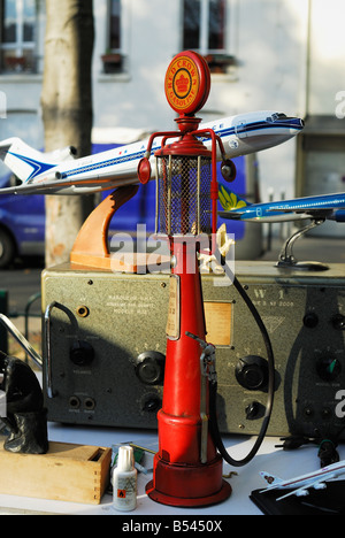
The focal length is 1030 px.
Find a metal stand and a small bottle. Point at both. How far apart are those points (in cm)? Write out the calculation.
Metal stand: pixel (289, 252), depth ~ 130.4 cm
Small bottle: pixel (124, 481), depth ~ 107.4 cm
Gap across the image ~ 31.3 cm
Depth gap = 130.4 - 107.4 = 23.0 cm
Distance = sqrt(gap across the image**2 + depth gap**2) = sqrt(31.3**2 + 23.0**2) = 38.8 cm
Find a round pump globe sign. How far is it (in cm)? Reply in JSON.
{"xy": [188, 83], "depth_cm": 109.7}
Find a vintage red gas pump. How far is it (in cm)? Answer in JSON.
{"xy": [186, 304], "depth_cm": 109.2}
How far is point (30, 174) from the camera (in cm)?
137.9
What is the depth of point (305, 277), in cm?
123.6
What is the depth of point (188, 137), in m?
1.090
